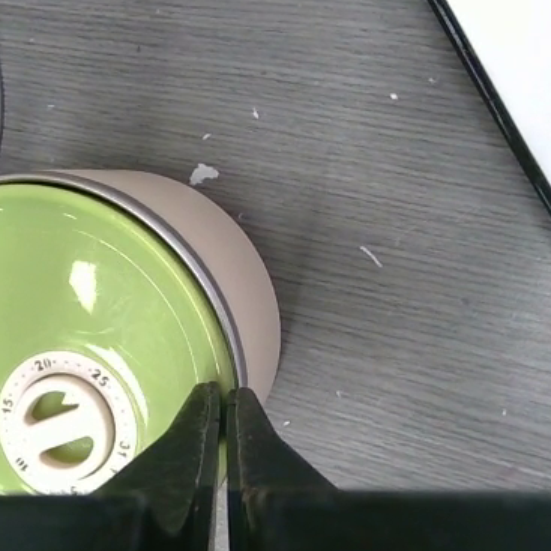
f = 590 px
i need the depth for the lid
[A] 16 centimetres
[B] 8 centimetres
[A]
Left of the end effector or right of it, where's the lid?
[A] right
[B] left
[B]
